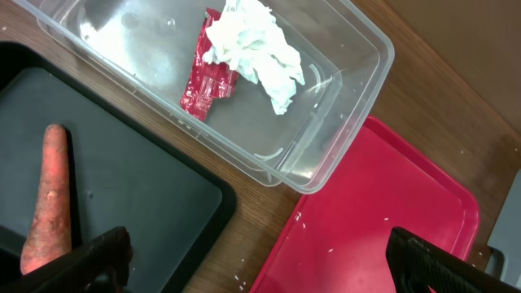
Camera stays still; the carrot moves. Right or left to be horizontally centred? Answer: right
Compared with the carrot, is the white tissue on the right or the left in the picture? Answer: right
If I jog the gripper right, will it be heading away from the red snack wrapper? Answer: yep
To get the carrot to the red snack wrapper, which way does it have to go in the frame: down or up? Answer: up
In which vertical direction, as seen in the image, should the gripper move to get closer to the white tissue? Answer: up
